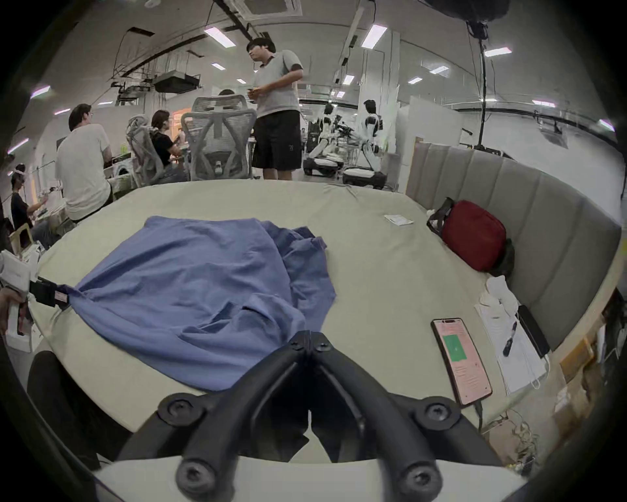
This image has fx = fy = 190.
Operator: Which one is deeper in the image, pixel (382, 100) or pixel (214, 176)? Answer in a sentence.
Robot: Pixel (382, 100) is the more distant one.
Operator: Pixel (189, 289): less than 5 inches from camera?
Robot: Nope.
Operator: is pixel (196, 345) closer than 4.8 inches to the camera
Robot: Nope.
Operator: As seen in the photo, which lies farther from the camera: pixel (413, 207) or pixel (172, 250)? Answer in a sentence.
Robot: I'd go with pixel (413, 207).
Operator: Pixel (475, 235): less than 30 inches from camera?
Robot: Yep.
Operator: how far apart pixel (475, 235) and pixel (214, 176)
Tell me briefly.
Robot: 57.9 inches or so.
